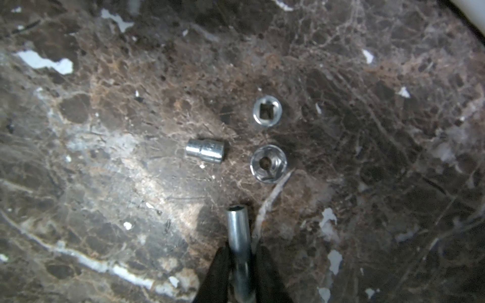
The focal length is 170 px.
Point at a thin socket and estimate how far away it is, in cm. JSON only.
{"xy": [208, 149], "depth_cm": 8.4}
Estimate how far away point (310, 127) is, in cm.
9.6
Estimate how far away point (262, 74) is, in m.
0.10
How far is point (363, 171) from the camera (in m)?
0.10
